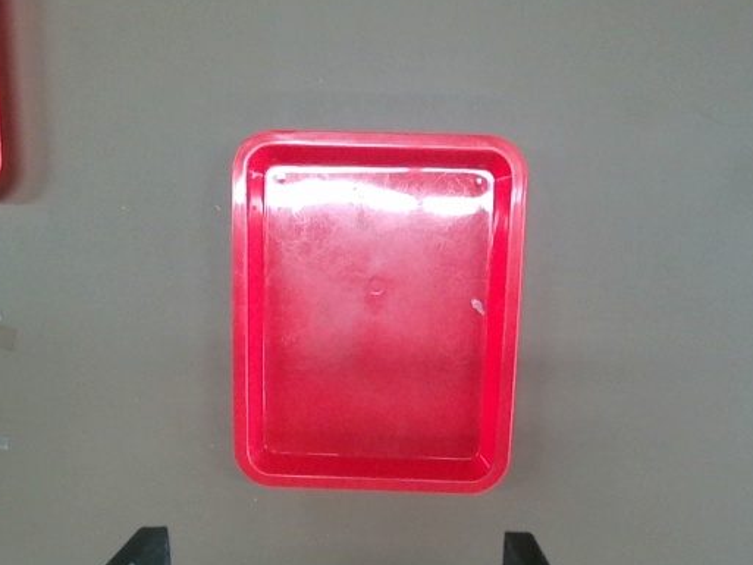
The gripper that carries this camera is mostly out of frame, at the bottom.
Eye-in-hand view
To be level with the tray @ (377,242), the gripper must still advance 15.6 inches.
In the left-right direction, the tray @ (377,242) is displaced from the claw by 0.5 inches right.
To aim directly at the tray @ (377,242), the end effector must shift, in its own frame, up.
